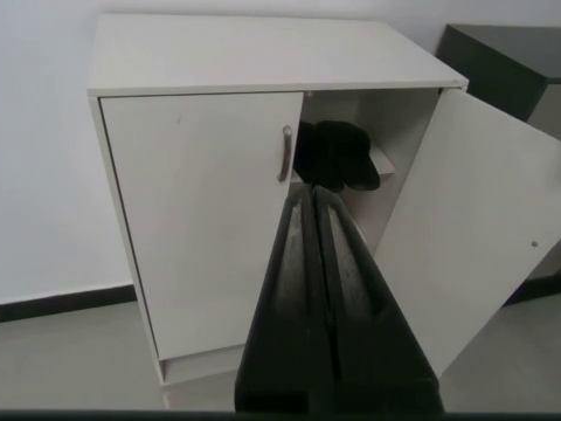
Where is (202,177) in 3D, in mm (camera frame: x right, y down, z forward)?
(-74, -32, 364)

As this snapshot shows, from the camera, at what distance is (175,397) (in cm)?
64.8

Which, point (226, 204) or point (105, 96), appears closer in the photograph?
point (105, 96)

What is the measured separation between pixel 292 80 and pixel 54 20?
0.956 feet

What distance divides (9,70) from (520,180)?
1.889 feet

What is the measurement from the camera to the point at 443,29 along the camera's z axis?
56.0 centimetres

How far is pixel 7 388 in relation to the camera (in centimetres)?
62.7

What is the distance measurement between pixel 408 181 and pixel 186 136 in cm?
31.3

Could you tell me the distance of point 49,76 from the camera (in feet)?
1.500

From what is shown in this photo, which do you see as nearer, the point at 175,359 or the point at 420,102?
the point at 420,102

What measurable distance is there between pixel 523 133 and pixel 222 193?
0.300 m

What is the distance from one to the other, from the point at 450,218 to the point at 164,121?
0.352 m

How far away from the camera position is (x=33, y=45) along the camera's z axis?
433 mm

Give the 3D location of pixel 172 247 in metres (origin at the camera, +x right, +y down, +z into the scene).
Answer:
(-0.117, 0.039, 0.414)

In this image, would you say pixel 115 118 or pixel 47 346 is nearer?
pixel 115 118

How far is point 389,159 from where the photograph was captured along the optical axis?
537mm

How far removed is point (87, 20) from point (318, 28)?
26.4cm

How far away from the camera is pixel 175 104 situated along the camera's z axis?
12.15 inches

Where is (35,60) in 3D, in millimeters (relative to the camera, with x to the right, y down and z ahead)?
(-283, -173, 443)

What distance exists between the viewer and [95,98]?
288 mm

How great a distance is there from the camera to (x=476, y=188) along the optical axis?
1.413 ft

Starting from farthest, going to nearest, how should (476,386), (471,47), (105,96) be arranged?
(476,386)
(471,47)
(105,96)

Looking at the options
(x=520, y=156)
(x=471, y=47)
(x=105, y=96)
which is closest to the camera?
(x=105, y=96)
